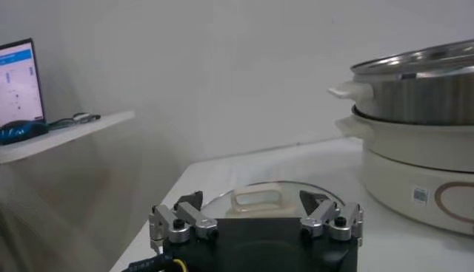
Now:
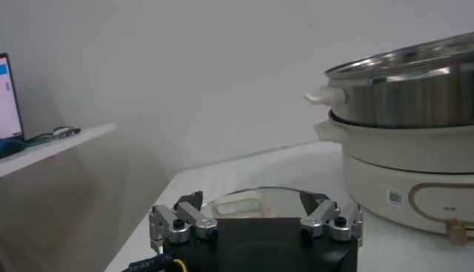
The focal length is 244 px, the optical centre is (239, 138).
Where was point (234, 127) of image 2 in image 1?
[249, 121]
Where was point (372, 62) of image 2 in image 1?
[399, 60]
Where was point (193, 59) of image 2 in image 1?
[213, 51]
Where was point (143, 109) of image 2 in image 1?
[160, 99]
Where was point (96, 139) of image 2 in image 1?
[113, 127]
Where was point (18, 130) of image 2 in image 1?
[40, 114]
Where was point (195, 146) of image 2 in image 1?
[210, 138]
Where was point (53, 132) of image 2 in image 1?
[74, 118]
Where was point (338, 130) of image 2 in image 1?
[362, 126]
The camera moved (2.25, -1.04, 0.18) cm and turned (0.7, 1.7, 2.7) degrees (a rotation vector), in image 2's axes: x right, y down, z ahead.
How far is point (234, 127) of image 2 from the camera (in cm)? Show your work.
Same point in image 1: (249, 121)
Lens distortion: small
Without the rotation = (249, 121) rotated by (-0.7, -1.7, -2.7) degrees = (241, 124)
Disparity in x = 241 - 234 = 7 px, too small to triangulate
Estimated depth: about 74.3 cm
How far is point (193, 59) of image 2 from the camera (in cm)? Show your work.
Same point in image 1: (213, 51)
Lens distortion: small
Without the rotation = (213, 51) rotated by (-0.7, -1.7, -2.7) degrees = (202, 56)
Disparity in x = 202 - 193 = 9 px, too small to triangulate
Estimated depth: about 70.0 cm
